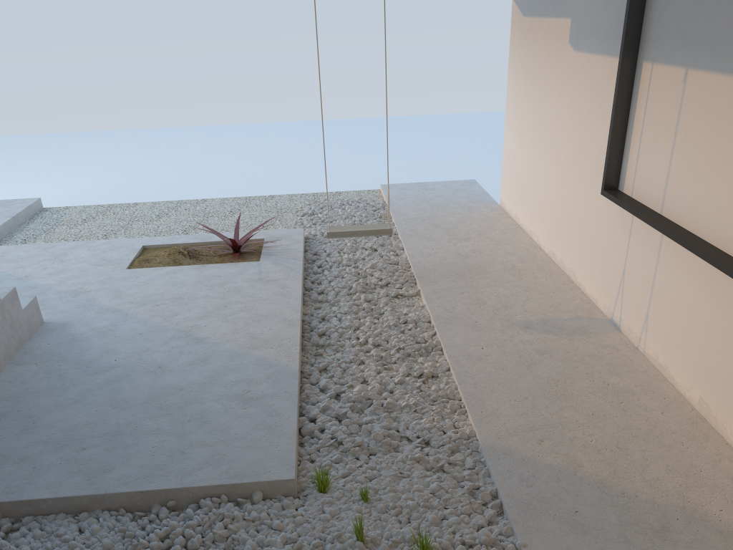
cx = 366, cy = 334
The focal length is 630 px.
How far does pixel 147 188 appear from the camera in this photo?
10171 mm

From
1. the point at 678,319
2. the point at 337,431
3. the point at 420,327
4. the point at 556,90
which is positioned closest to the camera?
the point at 337,431

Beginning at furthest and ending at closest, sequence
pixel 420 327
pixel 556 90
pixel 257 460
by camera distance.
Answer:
pixel 556 90, pixel 420 327, pixel 257 460

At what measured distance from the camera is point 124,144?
13782 millimetres

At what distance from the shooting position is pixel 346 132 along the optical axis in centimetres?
1407

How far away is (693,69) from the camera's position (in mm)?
2844

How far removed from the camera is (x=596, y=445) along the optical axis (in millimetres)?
2817

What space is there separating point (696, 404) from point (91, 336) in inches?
132

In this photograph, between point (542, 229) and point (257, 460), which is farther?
point (542, 229)

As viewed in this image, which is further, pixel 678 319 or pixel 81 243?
pixel 81 243

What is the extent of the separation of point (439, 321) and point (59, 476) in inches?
90.1

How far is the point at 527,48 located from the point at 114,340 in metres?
3.88

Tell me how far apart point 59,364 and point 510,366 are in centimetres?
251

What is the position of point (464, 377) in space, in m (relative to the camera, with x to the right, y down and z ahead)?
(0.52, 0.23, 3.37)

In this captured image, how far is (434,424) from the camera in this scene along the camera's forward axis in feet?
9.94

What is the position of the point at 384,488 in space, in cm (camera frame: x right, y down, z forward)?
(7, 65, 265)

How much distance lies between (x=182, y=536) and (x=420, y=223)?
13.0 feet

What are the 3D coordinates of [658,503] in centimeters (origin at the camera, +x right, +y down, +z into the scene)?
(115, 66, 248)

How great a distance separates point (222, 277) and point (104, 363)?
51.0 inches

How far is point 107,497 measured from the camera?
8.43 feet

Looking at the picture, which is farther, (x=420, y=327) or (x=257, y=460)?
(x=420, y=327)

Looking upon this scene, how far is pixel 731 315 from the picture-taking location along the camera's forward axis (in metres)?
2.72

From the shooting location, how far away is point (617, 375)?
333 centimetres
